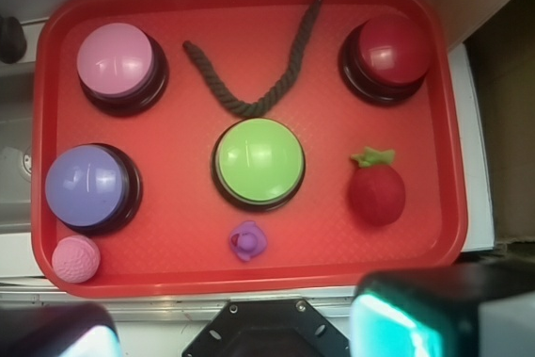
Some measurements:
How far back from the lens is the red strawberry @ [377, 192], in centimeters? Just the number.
27.5

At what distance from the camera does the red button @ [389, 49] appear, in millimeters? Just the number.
277

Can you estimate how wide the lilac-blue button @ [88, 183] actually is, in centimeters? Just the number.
8.2

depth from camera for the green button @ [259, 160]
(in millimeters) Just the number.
276

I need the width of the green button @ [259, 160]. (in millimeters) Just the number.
76

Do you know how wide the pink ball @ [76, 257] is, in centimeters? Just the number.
4.2

